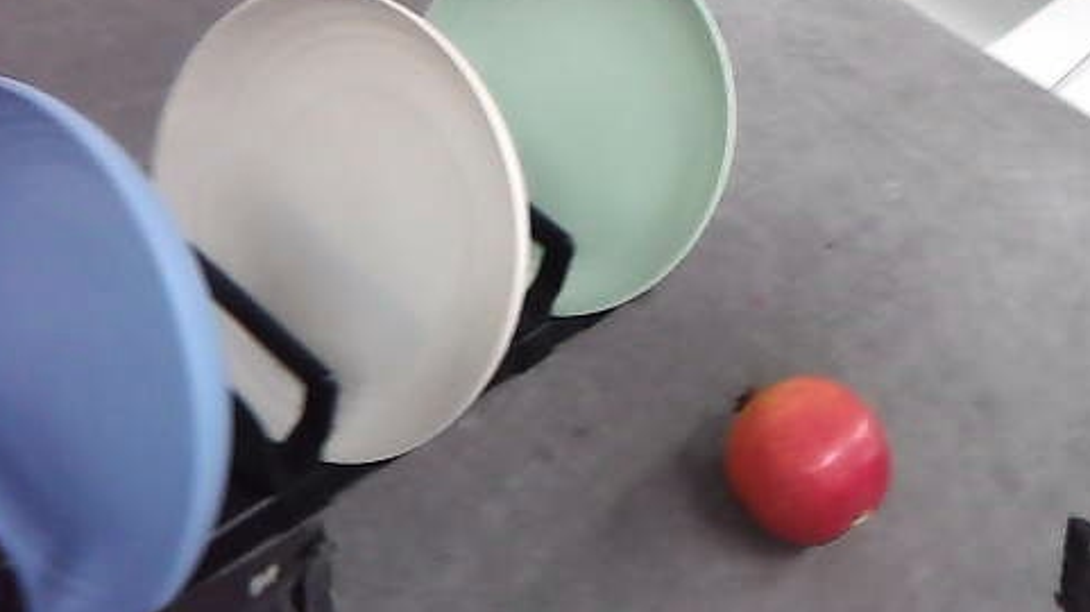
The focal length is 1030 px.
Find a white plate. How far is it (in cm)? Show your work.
Pixel: (338, 162)
Endpoints: (241, 7), (479, 392)
Size in the image = sqrt((479 - 241)^2 + (392 - 7)^2) = 453 px
Physical size ≈ 19.8 cm
Depth = focal length * physical size / size in the image = 1030 * 19.8 / 453 = 45.0 cm
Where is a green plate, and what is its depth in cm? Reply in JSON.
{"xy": [594, 48], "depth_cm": 56.1}
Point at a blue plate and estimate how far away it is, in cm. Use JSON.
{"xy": [87, 402], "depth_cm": 38.7}
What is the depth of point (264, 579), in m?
0.108
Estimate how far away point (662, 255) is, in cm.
53.2
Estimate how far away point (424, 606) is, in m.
0.448
